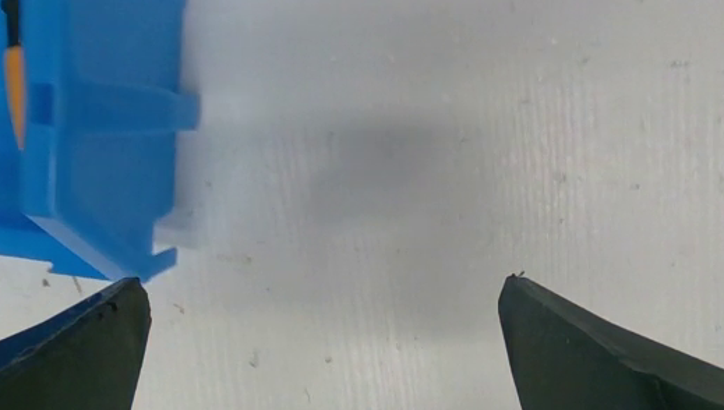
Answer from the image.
> Report the depth value at the spot at pixel (617, 2). Use a full sentence.
Measured from the camera, the spot at pixel (617, 2) is 25.1 cm away.
> Report the depth value at the spot at pixel (465, 399). Use a full sentence.
Measured from the camera, the spot at pixel (465, 399) is 27.5 cm away.
> Report the depth value at the spot at pixel (180, 49). Use a full sentence.
Measured from the camera, the spot at pixel (180, 49) is 27.3 cm away.
> Report the depth value at the spot at pixel (205, 260). Use a full sentence.
Measured from the camera, the spot at pixel (205, 260) is 28.2 cm away.
